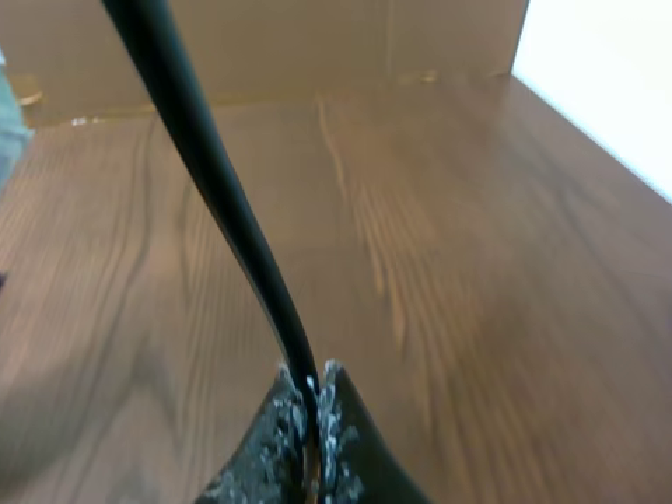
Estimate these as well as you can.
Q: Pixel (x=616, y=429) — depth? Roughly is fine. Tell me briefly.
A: About 34 centimeters from the camera.
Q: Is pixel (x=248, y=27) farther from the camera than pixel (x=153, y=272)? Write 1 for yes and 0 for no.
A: 1
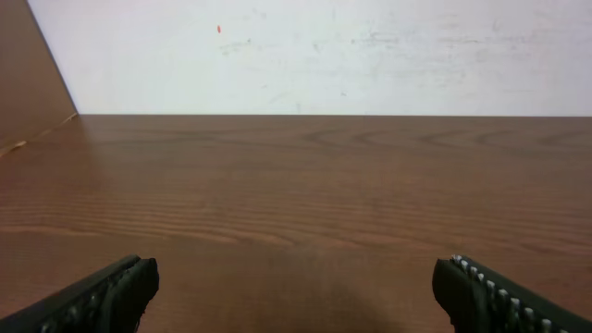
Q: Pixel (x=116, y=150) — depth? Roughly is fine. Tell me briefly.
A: About 52 centimeters from the camera.
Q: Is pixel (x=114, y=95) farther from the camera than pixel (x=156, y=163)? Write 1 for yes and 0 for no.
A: 1
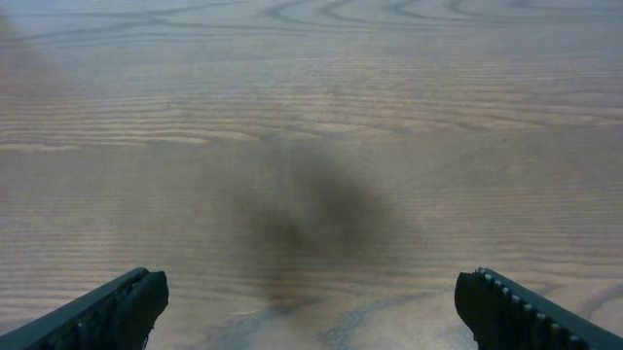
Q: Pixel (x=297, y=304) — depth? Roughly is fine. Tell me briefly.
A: About 29 centimeters from the camera.
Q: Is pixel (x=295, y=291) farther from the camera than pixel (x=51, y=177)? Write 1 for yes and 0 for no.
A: 0
